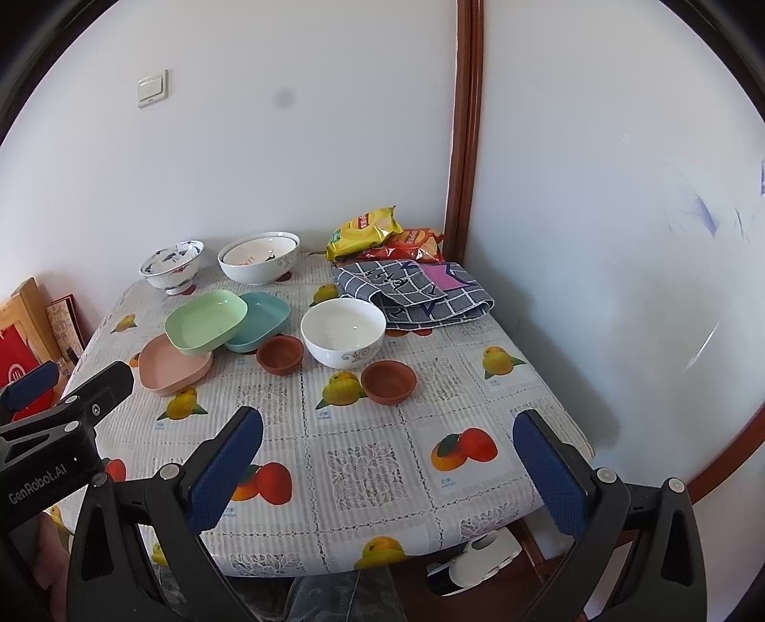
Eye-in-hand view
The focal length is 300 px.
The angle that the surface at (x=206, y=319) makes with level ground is 13 deg.
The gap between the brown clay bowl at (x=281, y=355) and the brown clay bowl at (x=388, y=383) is 9cm.
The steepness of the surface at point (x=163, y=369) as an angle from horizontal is 3 deg.
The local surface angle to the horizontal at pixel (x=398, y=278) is 19 deg.
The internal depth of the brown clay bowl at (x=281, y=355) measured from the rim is 2cm.
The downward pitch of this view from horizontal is 36 deg.
